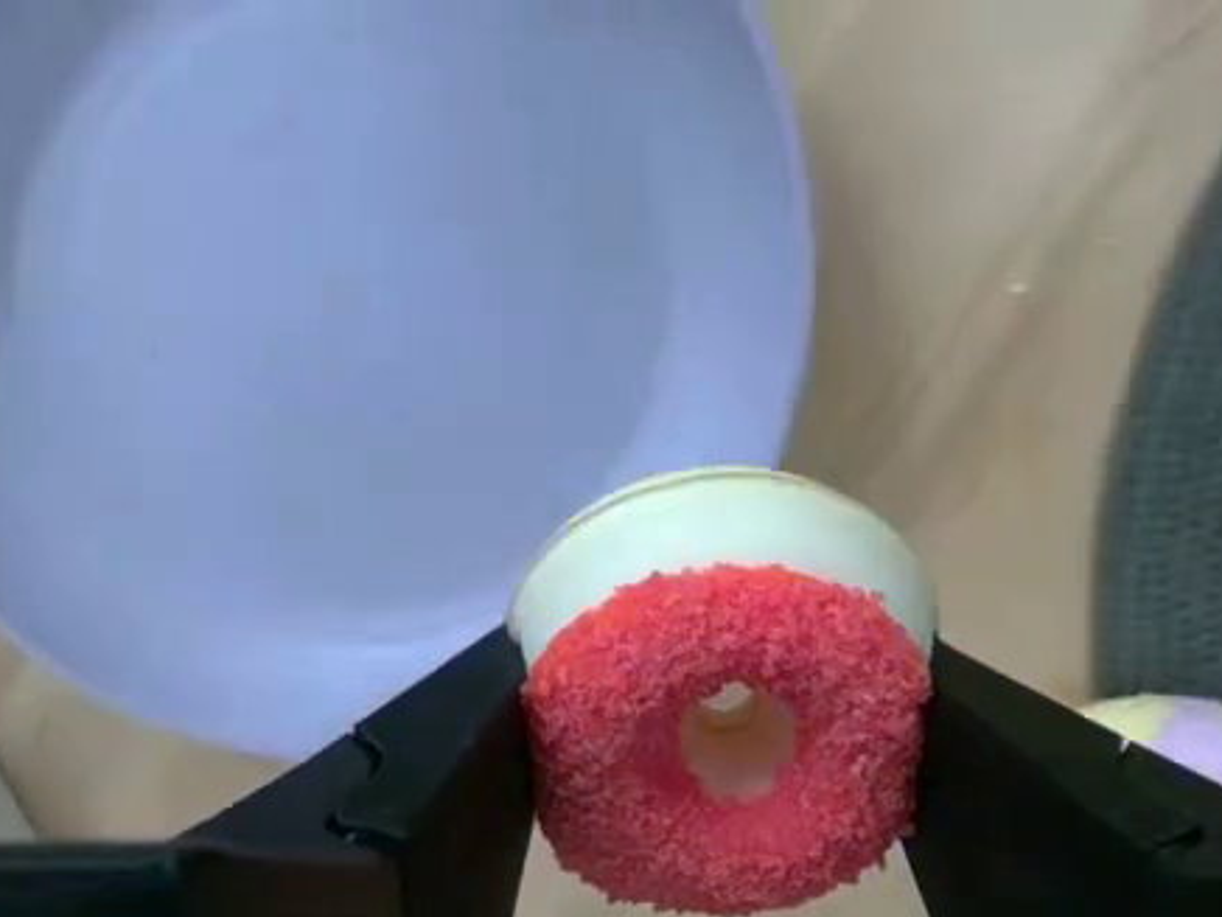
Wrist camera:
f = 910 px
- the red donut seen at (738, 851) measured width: 37 mm
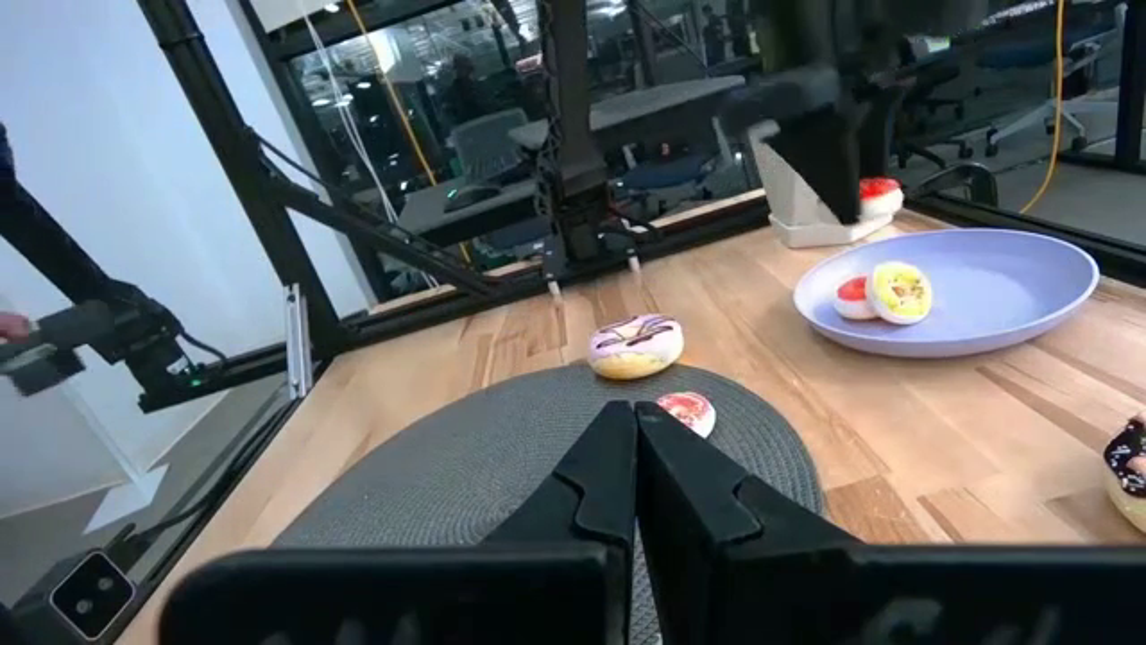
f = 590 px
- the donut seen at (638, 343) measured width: 79 mm
